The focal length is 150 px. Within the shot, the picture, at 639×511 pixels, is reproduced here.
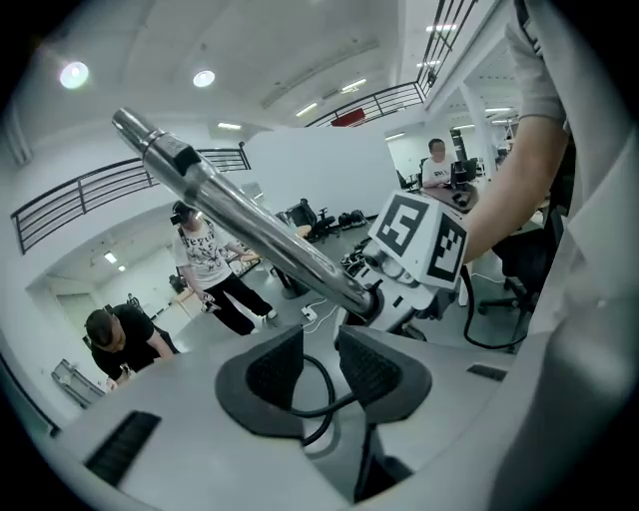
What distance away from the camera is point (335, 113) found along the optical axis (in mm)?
3962

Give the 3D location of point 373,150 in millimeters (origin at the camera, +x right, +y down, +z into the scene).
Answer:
(1290, -2451, 3087)

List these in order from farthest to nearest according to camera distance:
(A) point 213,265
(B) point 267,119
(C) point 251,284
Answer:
(B) point 267,119
(C) point 251,284
(A) point 213,265

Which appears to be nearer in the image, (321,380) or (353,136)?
(321,380)

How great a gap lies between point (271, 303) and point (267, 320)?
14.15 inches

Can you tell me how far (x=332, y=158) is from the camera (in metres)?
3.38

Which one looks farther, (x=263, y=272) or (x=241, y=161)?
(x=241, y=161)

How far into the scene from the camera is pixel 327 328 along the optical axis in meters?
1.30

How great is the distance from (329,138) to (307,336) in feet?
13.39

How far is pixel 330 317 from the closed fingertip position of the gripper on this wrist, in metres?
1.43

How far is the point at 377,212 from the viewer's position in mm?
3700

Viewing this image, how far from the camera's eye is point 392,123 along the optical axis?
365.8cm

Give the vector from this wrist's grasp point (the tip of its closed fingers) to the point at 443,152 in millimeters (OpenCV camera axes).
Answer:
(1407, -1204, 1130)

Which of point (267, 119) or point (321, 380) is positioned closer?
point (321, 380)

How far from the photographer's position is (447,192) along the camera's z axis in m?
1.05

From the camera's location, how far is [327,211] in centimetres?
395.7

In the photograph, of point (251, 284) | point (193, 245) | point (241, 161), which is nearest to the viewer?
point (193, 245)

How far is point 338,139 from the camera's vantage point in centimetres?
315.0

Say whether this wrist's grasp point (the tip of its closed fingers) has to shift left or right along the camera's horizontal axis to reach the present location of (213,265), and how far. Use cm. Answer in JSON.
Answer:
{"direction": "left", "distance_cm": 104.2}

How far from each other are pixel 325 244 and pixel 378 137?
9.453 feet

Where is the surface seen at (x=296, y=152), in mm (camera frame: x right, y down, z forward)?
(-620, -2634, 3502)

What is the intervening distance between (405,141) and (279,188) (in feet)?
15.60

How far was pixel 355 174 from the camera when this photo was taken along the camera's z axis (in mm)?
3424

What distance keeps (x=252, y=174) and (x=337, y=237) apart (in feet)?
11.69

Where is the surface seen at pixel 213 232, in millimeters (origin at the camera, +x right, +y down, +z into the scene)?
(-1026, -200, 1274)

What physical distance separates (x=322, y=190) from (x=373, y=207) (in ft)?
4.55

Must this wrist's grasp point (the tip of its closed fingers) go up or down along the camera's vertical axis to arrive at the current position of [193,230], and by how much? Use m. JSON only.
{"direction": "up", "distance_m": 0.256}
